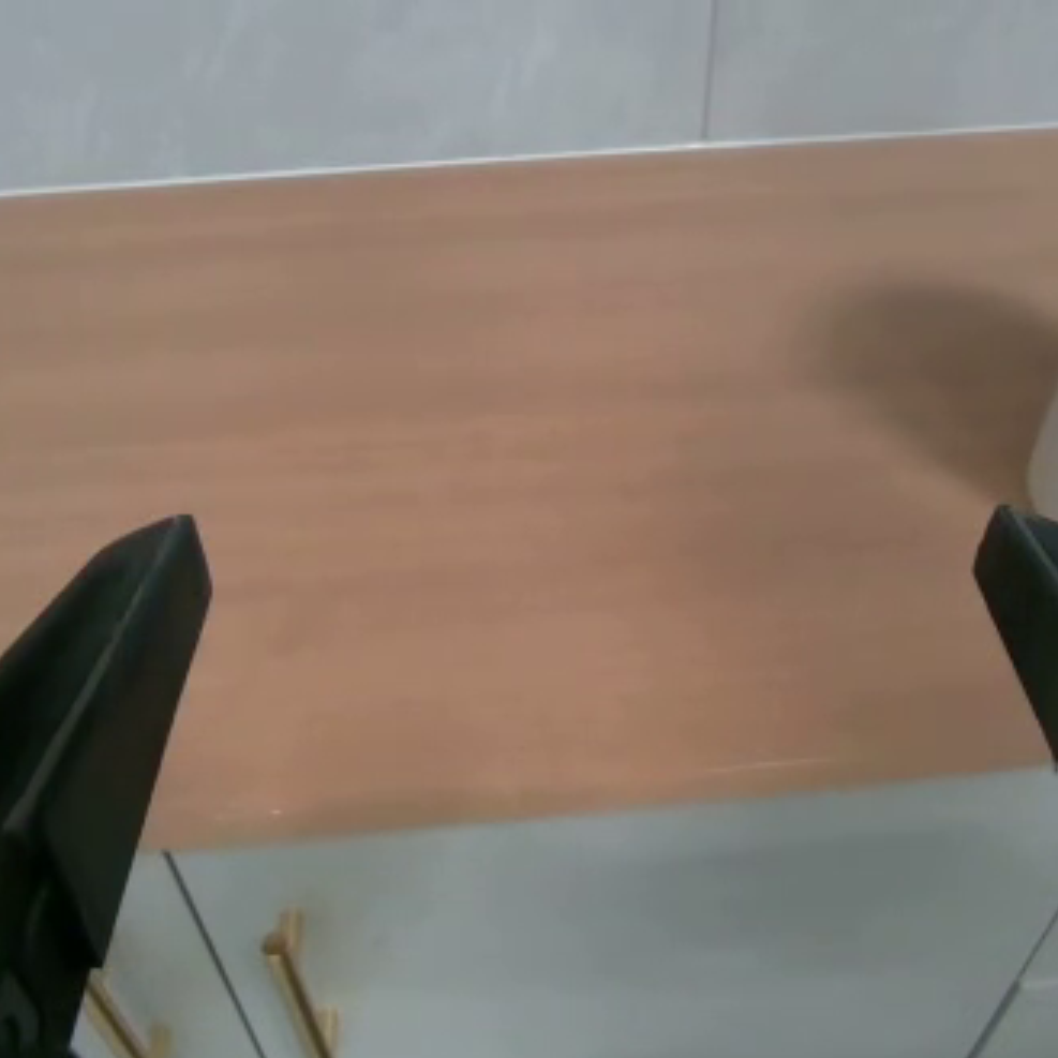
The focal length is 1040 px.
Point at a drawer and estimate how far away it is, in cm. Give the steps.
Pixel: (734, 963)
Opposite edges: (248, 1016), (1035, 938)
Span in the image = √((1035 − 248)² + (1016 − 938)²) = 791 px
Real span ≈ 40.3 cm
Distance from the camera = focal length × real span ÷ span in the image = 1040 × 40.3 ÷ 791 = 53.0 cm
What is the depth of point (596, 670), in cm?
41.8
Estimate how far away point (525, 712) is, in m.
0.402
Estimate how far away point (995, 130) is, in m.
0.845
